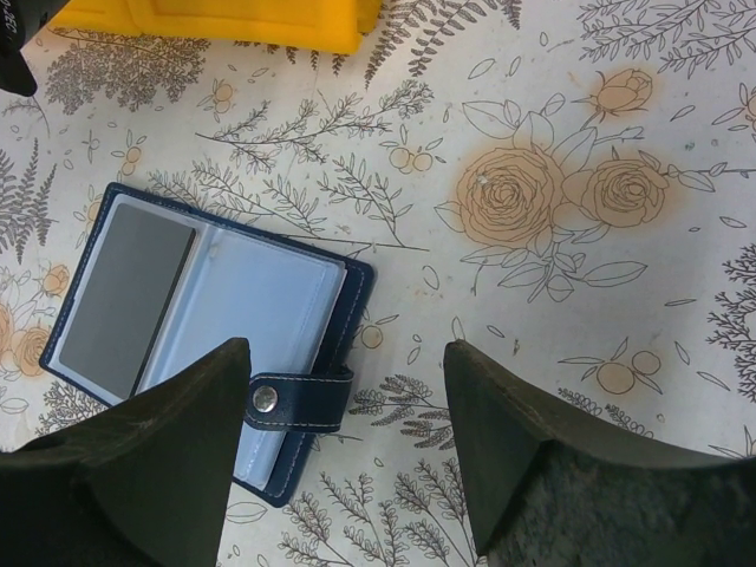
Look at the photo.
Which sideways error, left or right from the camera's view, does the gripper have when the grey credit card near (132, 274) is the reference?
right
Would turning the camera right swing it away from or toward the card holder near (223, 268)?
away from
